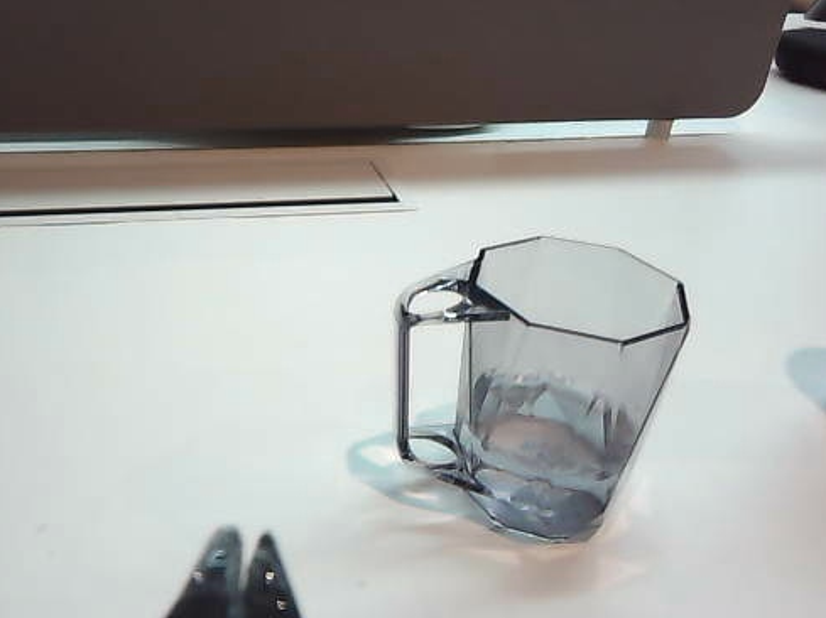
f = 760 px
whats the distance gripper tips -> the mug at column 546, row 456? about 21.7cm
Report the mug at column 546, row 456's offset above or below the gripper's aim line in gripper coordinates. down 12.6cm
